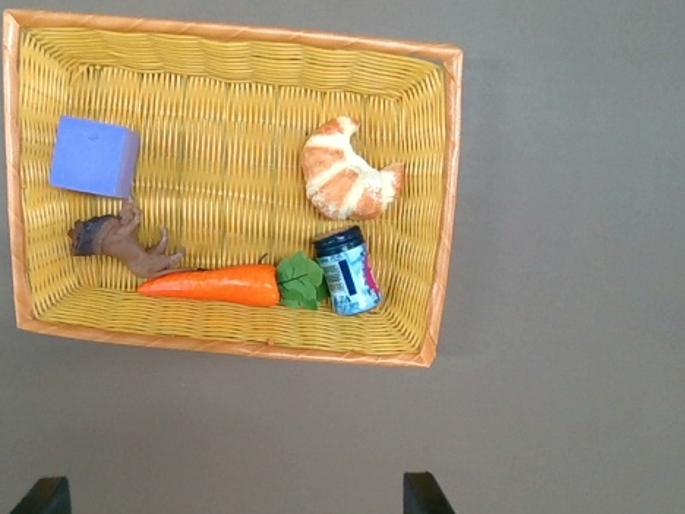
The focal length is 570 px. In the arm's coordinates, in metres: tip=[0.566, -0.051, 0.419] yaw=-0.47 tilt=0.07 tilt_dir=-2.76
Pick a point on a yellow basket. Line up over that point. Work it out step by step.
Yellow basket: pixel (223, 101)
Where the gripper would land: (281, 270)
Gap right in the image ≈ -0.054 m
Gap up in the image ≈ 0.160 m
Image right, in the arm's axes = (cos(yaw), sin(yaw)) = (cos(-0.47), sin(-0.47)) = (0.892, -0.453)
Image up, in the arm's axes = (-sin(yaw), cos(yaw)) = (0.453, 0.892)
Move = gap right * image right + gap up * image up = -0.054 * (0.892, -0.453) + 0.160 * (0.453, 0.892) = (0.024, 0.167) m
Goal = tip + move = (0.566, -0.051) + (0.024, 0.167) = (0.590, 0.116) m
Distance to move = sqrt(0.024^2 + 0.167^2) = 0.169 m
Lined up before moving (within 0.02 m)? 0.169 >= 0.02, so no
